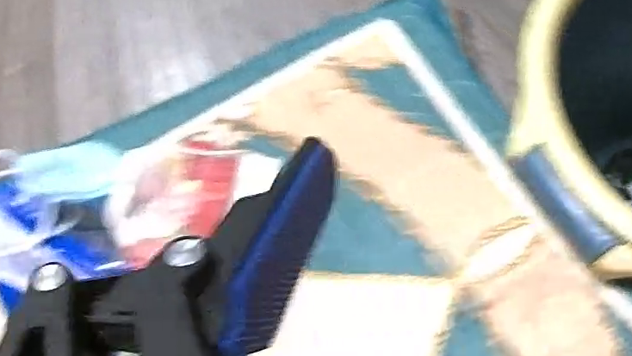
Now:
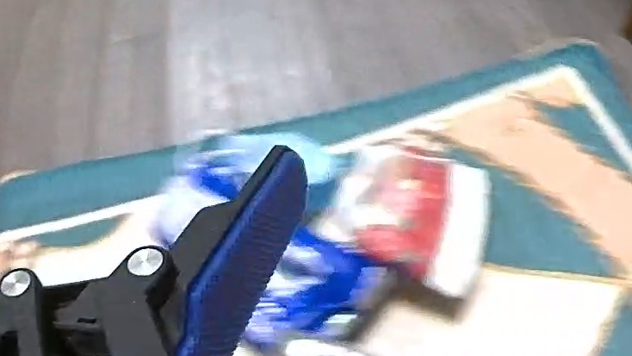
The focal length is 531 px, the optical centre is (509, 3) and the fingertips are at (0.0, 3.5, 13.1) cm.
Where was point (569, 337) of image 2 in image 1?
[396, 354]
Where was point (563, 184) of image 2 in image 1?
[376, 164]
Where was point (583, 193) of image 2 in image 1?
[400, 172]
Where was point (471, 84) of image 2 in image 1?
[281, 57]
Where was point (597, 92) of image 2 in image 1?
[420, 45]
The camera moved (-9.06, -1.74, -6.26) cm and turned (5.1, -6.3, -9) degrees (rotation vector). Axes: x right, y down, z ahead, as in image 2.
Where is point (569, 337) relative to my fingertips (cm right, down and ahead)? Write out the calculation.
Same point in image 1: (396, 354)
Lens distortion: too large to triangulate
Depth by eye ≈ 25.5 cm
Right of the camera ≈ 3.4 cm
Down from the camera ≈ 18.8 cm
Offset = (right, down, depth) − fingertips = (3.4, 18.8, 25.5) − (0.0, 3.5, 13.1) = (3.4, 15.3, 12.4) cm
Between the fingers? no
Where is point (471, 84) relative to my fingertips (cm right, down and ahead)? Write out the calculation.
Same point in image 1: (281, 57)
Lens distortion: too large to triangulate
Depth by eye ≈ 38.8 cm
Right of the camera = (x − centre x) × depth / focal length = (471 − 509) × 38.8 / 531 = -2.8 cm
Down from the camera = (y − centre y) × depth / focal length = (84 − 3) × 38.8 / 531 = 5.9 cm
Offset = (right, down, depth) − fingertips = (-2.8, 5.9, 38.8) − (0.0, 3.5, 13.1) = (-2.8, 2.4, 25.7) cm
Between the fingers? no
